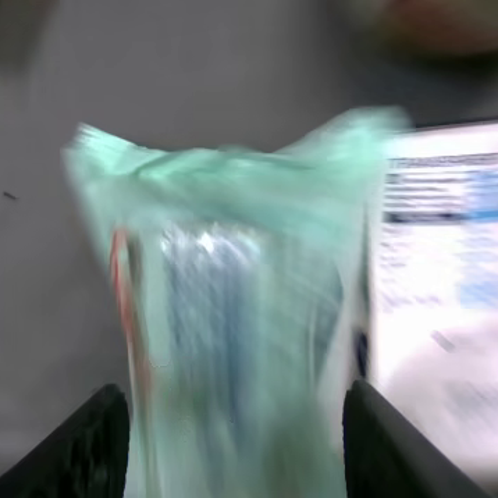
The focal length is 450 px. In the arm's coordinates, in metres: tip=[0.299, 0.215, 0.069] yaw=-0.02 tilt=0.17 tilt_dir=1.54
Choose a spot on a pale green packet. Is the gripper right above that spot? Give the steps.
Pale green packet: pixel (226, 262)
Where the gripper would land: (236, 323)
Error right in the picture ≈ -0.002 m
Error up in the picture ≈ 0.019 m
Picture right, in the arm's axes = (cos(yaw), sin(yaw)) = (cos(-0.02), sin(-0.02)) = (1.000, -0.020)
Picture up, in the arm's axes = (-sin(yaw), cos(yaw)) = (0.020, 1.000)
Move = error right * picture right + error up * picture up = -0.002 * (1.000, -0.020) + 0.019 * (0.020, 1.000) = (-0.002, 0.019) m
Goal = tip + move = (0.299, 0.215) + (-0.002, 0.019) = (0.297, 0.234) m
Length of the move = sqrt((-0.002)^2 + 0.019^2) = 0.019 m
Lined up (within 0.02 m)? 0.019 < 0.02, so yes
